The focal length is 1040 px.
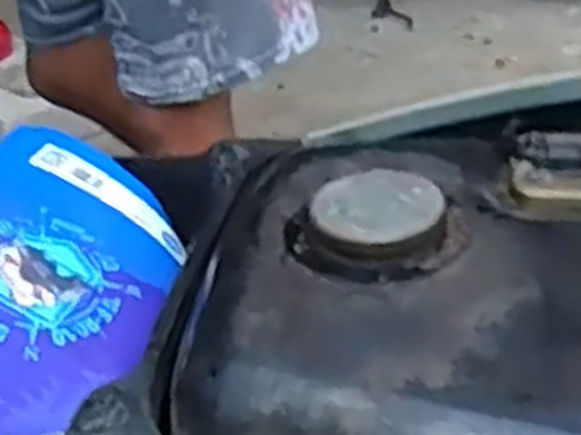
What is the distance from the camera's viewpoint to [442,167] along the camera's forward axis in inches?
18.88

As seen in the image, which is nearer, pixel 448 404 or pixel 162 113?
pixel 448 404

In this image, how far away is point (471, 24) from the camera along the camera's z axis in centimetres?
237.3

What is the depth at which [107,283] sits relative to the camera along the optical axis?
0.504 meters

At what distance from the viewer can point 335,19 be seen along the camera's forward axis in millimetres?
2416

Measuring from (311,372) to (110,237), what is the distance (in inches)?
7.44

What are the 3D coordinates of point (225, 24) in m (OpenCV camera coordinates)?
(-0.064, -0.190, 1.006)

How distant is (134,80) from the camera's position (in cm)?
103.6

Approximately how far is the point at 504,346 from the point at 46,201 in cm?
25.9

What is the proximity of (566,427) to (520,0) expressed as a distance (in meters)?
2.277

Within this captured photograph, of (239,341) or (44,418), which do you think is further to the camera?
(44,418)

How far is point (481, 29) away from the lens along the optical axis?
2.368 meters

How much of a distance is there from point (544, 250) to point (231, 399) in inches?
5.42

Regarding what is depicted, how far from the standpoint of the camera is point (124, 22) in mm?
999

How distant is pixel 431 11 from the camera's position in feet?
8.220

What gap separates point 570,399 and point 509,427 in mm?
23

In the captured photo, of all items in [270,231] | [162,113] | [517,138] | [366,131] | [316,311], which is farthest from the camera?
[162,113]

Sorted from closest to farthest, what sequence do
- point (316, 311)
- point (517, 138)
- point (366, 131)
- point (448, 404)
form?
point (448, 404) < point (316, 311) < point (517, 138) < point (366, 131)

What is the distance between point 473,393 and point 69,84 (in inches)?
35.91

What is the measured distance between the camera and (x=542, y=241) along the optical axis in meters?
0.426

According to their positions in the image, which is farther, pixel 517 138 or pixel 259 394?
pixel 517 138

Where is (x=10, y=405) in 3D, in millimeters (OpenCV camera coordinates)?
(-119, 80, 440)

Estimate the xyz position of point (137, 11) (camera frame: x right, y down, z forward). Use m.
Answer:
(-0.149, -0.200, 0.991)
